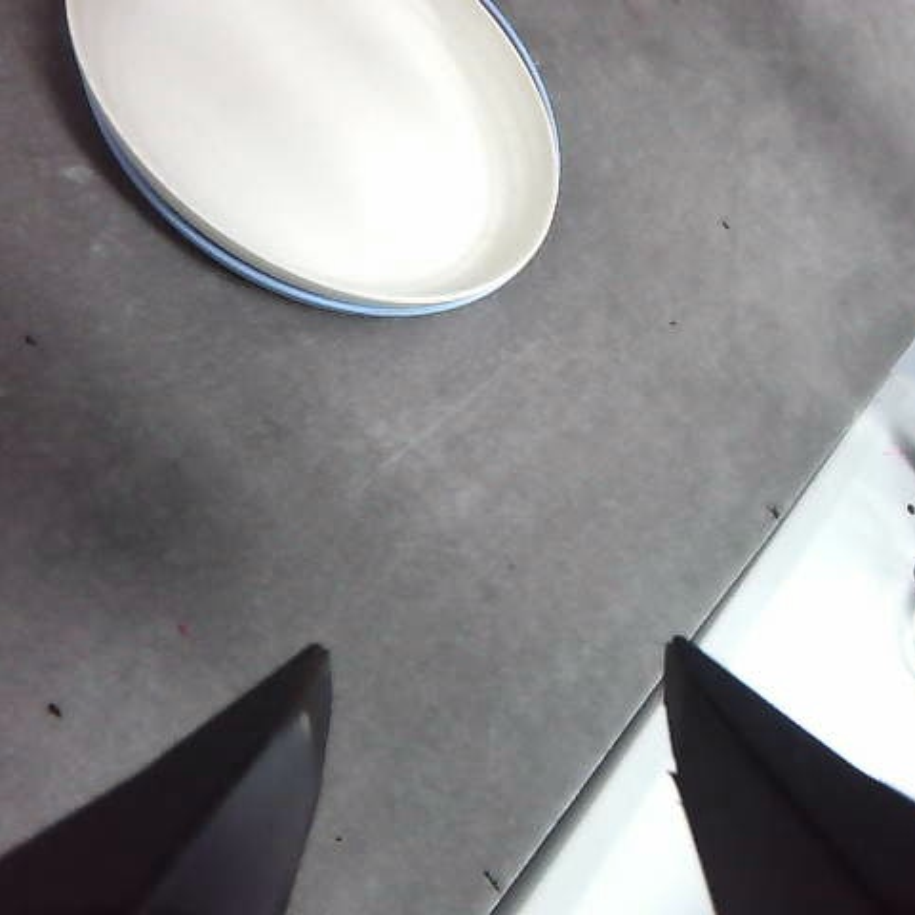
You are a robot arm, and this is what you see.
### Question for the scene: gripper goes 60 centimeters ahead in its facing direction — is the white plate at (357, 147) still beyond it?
No.

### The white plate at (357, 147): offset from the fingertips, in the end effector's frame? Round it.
The fingertips will meet the white plate at (357, 147) after a gripper-frame move of 6 centimeters to the left, 7 centimeters up and 29 centimeters forward.

